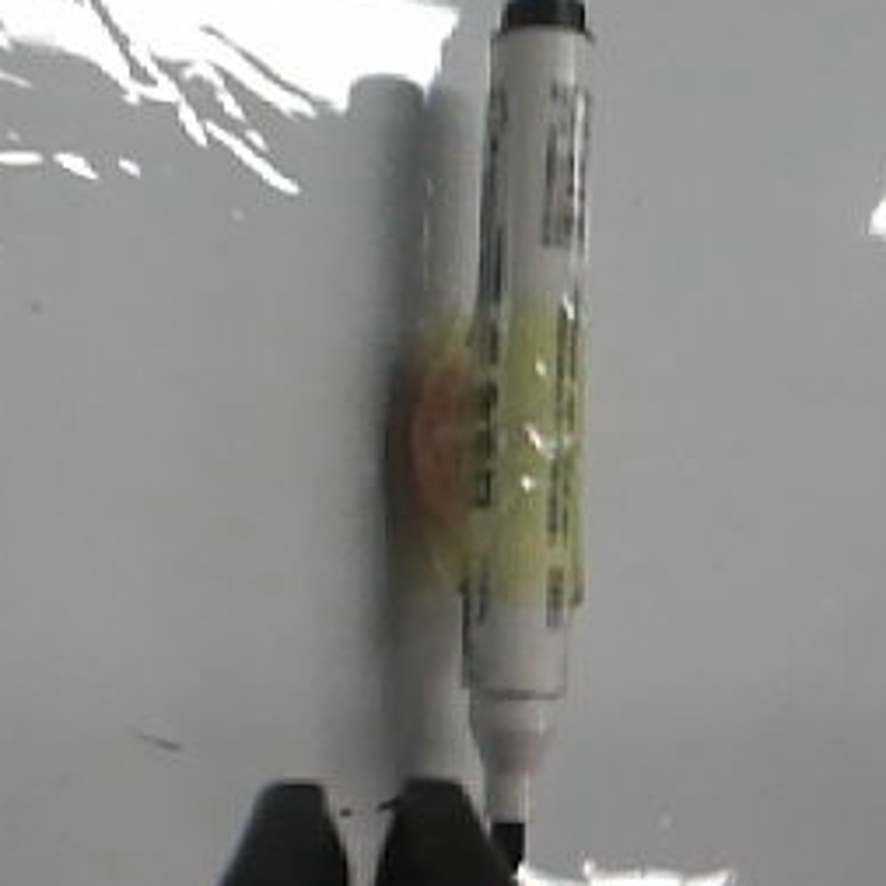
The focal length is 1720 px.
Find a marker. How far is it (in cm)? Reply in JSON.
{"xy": [527, 337], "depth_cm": 24.8}
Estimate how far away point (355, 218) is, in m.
0.260
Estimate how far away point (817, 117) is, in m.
0.314
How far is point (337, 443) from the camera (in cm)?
25.3
